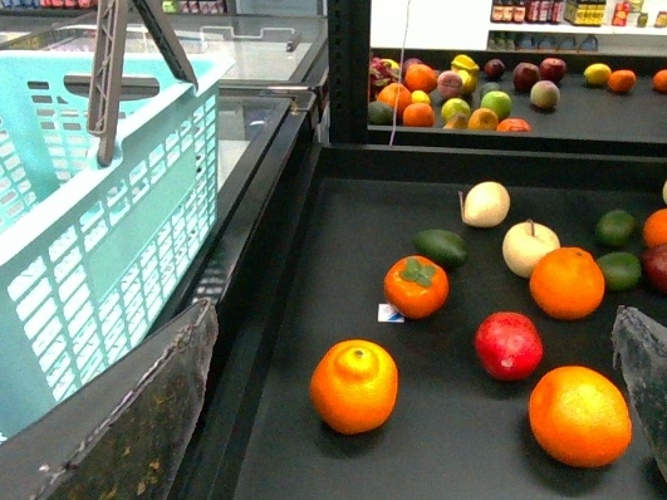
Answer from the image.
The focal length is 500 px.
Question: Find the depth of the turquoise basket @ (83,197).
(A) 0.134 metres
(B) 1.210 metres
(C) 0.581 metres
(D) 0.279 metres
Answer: D

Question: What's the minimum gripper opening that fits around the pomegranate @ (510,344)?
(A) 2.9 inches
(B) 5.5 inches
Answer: A

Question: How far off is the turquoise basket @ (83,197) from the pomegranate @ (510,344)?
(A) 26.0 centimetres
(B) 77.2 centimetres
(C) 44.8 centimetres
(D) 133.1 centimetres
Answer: C

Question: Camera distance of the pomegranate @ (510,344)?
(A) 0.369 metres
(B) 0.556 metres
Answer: B

